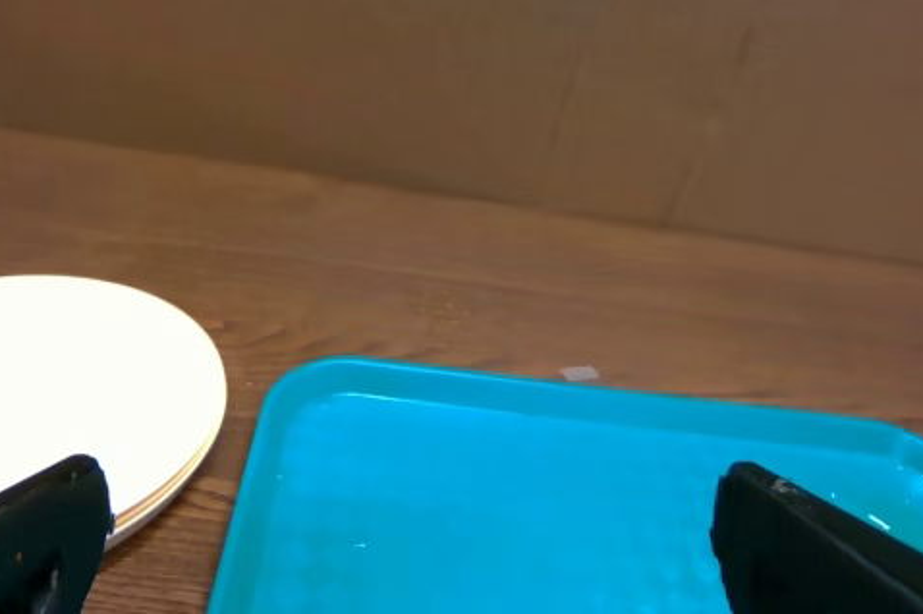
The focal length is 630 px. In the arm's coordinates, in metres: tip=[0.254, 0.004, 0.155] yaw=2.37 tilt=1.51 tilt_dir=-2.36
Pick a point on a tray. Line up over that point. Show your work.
Tray: at (458, 489)
Spot straight below the gripper: below the picture
Gap right in the picture ~ 0.054 m
Gap up in the picture ~ 0.145 m
Picture right, in the arm's axes = (cos(yaw), sin(yaw)) = (cos(2.37), sin(2.37)) = (-0.717, 0.697)
Picture up, in the arm's axes = (-sin(yaw), cos(yaw)) = (-0.697, -0.717)
Move = gap right * picture right + gap up * picture up = 0.054 * (-0.717, 0.697) + 0.145 * (-0.697, -0.717) = (-0.140, -0.066) m
Target = tip + move = (0.254, 0.004) + (-0.140, -0.066) = (0.114, -0.062) m
Distance to move = sqrt((-0.140)**2 + (-0.066)**2) = 0.155 m
Lined up before the move (within 0.02 m)? 0.155 >= 0.02, so no
